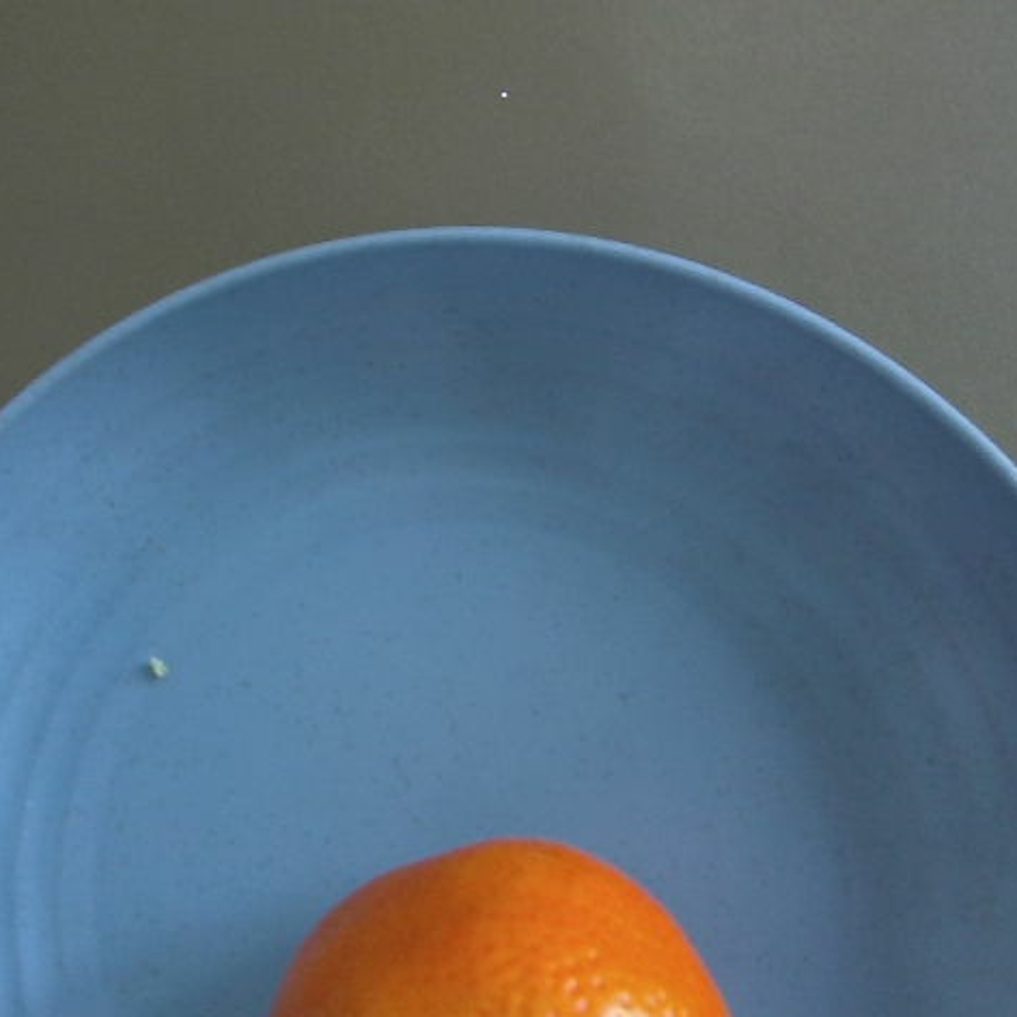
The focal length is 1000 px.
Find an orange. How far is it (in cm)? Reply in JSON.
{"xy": [496, 936], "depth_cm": 12.4}
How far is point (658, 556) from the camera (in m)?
0.183
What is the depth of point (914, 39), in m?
0.195
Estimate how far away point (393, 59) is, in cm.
20.8
